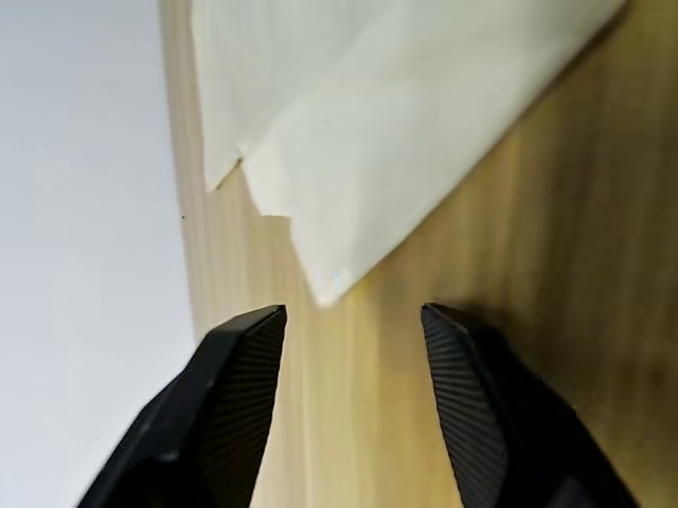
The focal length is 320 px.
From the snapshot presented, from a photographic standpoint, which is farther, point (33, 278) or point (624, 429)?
point (33, 278)

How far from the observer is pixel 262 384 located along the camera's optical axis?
0.078 metres

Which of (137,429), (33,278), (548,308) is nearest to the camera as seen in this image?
(137,429)

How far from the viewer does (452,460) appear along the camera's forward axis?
0.074 m

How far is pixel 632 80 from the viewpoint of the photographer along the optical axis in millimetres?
71

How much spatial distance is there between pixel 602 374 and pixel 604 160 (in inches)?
2.03

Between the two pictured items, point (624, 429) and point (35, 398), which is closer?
point (624, 429)

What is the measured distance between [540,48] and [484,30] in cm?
2.2

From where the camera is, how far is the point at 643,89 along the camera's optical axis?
7.0 cm

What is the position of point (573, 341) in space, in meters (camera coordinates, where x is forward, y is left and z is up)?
(0.082, -0.059, -0.018)

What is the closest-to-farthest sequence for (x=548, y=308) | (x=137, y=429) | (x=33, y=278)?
1. (x=137, y=429)
2. (x=548, y=308)
3. (x=33, y=278)

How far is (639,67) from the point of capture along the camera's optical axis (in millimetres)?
70

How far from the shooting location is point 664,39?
65 millimetres

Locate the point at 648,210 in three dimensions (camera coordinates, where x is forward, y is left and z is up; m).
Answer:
(0.071, -0.068, 0.014)

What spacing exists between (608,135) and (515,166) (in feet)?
0.068

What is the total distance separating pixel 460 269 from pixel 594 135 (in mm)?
47

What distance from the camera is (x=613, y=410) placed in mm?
78

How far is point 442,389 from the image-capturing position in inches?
3.09

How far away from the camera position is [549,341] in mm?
86

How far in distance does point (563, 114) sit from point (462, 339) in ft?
0.206

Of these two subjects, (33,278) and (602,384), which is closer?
(602,384)

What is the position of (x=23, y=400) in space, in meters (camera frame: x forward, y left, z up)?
(0.563, 0.571, -0.229)

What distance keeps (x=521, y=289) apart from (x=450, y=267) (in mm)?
22
